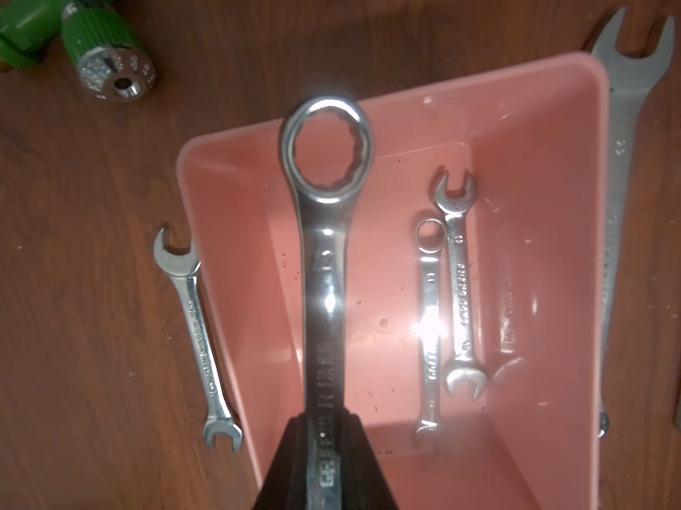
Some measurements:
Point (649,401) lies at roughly 8.7 inches from the camera.
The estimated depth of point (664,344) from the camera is 8.4 inches.
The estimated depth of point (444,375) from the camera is 8.5 inches.
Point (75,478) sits 9.7 inches from the camera.
